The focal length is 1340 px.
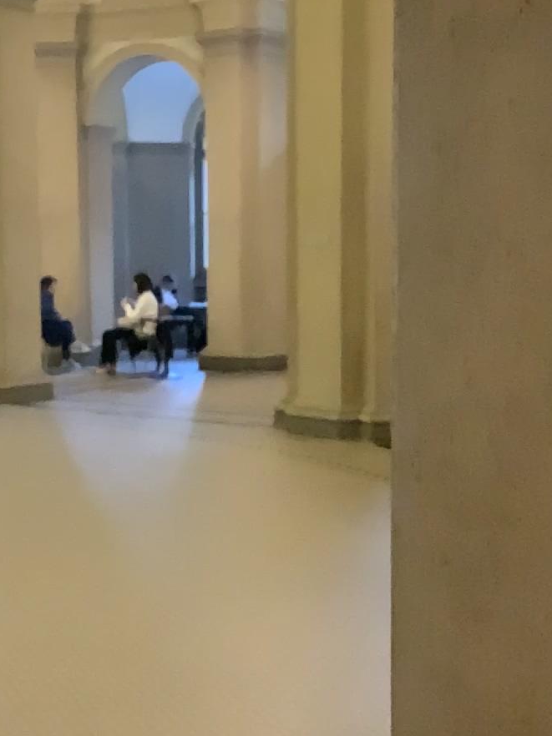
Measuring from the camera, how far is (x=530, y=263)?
57.0 inches

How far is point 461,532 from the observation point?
1.59 meters

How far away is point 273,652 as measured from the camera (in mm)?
4989

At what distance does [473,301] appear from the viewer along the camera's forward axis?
155 centimetres

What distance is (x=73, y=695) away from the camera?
14.8ft

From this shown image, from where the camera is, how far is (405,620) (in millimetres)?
1718

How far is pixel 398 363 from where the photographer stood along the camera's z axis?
67.4 inches
